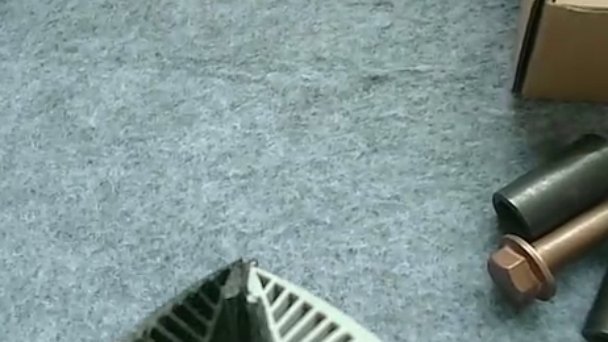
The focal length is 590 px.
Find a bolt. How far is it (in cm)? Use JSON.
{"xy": [581, 238], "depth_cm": 16.6}
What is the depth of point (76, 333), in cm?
20.2
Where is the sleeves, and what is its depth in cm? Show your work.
Position in the image: (559, 184)
Opposite edges: (543, 163), (576, 214)
Apparent size = √((576 − 543)² + (214 − 163)²) = 61 px
Real size ≈ 1.7 cm
Depth = focal length × real size ÷ apparent size = 590 × 1.7 ÷ 61 = 16.4 cm
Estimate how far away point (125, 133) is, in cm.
23.2
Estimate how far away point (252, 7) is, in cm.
24.4
